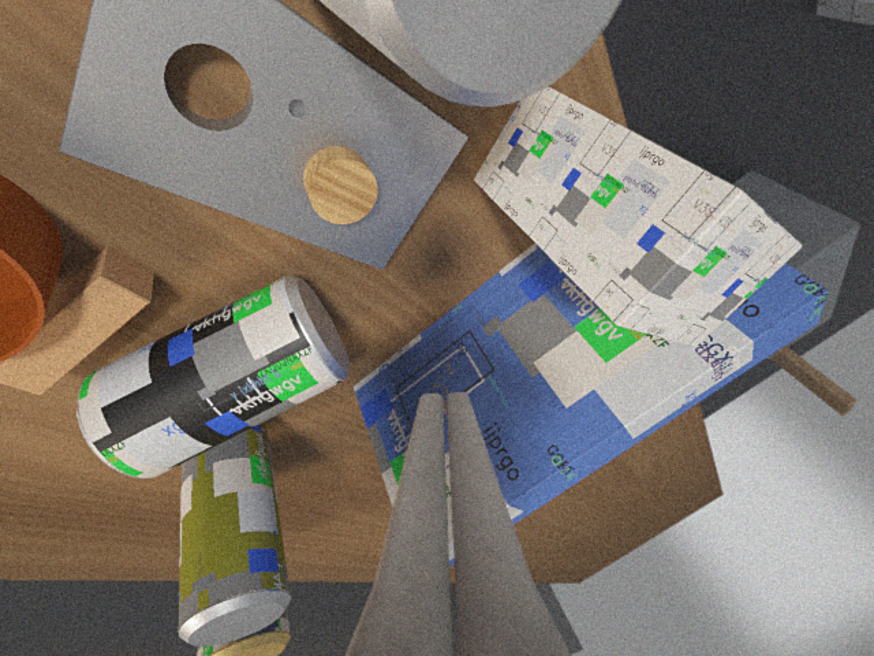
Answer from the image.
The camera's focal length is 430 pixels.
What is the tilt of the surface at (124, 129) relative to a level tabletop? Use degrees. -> 0 deg
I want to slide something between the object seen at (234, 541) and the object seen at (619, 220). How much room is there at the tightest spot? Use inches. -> 8.3 inches
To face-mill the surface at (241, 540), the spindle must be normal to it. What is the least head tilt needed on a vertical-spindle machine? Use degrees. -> 90 deg
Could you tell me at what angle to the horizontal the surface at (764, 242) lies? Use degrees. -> 0 deg
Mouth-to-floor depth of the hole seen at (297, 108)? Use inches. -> 0.2 inches
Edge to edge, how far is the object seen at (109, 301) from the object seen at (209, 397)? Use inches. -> 0.3 inches
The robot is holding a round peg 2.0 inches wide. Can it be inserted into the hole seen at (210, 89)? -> No
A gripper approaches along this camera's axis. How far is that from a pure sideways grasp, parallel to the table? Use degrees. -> 41 deg
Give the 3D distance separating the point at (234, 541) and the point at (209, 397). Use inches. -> 3.2 inches
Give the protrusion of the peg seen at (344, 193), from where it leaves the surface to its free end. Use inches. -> 0.6 inches
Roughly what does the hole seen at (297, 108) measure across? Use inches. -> 0.3 inches
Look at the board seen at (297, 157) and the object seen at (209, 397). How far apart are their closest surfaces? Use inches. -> 0.8 inches
